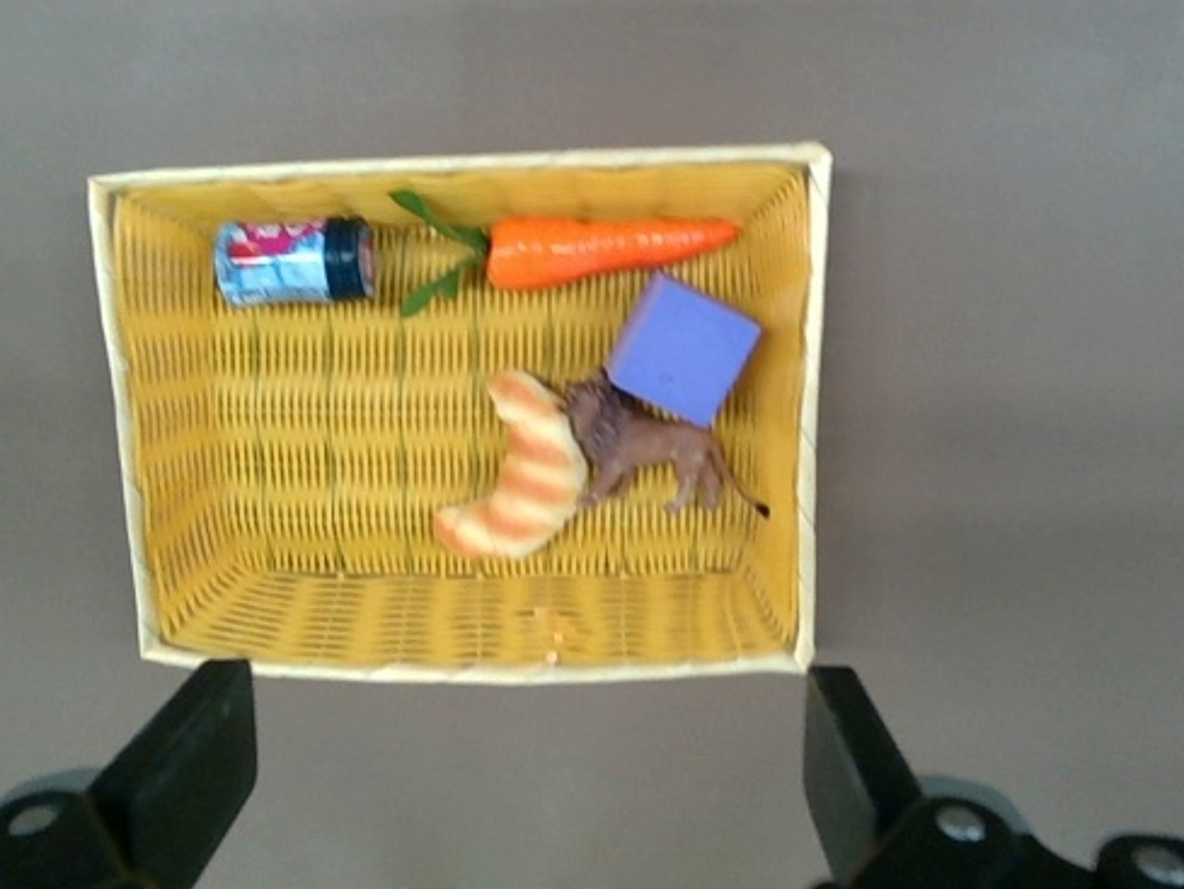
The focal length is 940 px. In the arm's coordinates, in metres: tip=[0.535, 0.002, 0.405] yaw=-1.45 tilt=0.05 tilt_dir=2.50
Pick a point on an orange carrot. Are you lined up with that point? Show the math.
Orange carrot: pixel (604, 248)
Where the gripper would land: (599, 344)
Offset right in the picture ≈ 0.004 m
Offset up in the picture ≈ 0.058 m
Picture right, in the arm's axes = (cos(yaw), sin(yaw)) = (cos(-1.45), sin(-1.45)) = (0.121, -0.993)
Picture up, in the arm's axes = (-sin(yaw), cos(yaw)) = (0.993, 0.121)
Move = offset right × picture right + offset up × picture up = 0.004 × (0.121, -0.993) + 0.058 × (0.993, 0.121) = (0.058, 0.003) m
New position = tip + move = (0.535, 0.002) + (0.058, 0.003) = (0.593, 0.005) m
Distance to move = √(0.058² + 0.003²) = 0.058 m
Lined up (within 0.02 m)? 0.058 ≥ 0.02, so no
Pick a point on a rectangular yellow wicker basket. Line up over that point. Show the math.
Rectangular yellow wicker basket: pixel (136, 490)
Where the gripper would land: (599, 344)
Offset right in the picture ≈ -0.256 m
Offset up in the picture ≈ -0.072 m
Picture right, in the arm's axes = (cos(yaw), sin(yaw)) = (cos(-1.45), sin(-1.45)) = (0.121, -0.993)
Picture up, in the arm's axes = (-sin(yaw), cos(yaw)) = (0.993, 0.121)
Move = offset right × picture right + offset up × picture up = -0.256 × (0.121, -0.993) + (-0.072) × (0.993, 0.121) = (-0.102, 0.245) m
New position = tip + move = (0.535, 0.002) + (-0.102, 0.245) = (0.433, 0.247) m
Distance to move = √((-0.102)² + 0.245²) = 0.265 m
Lined up already (within 0.02 m)? 0.265 ≥ 0.02, so no
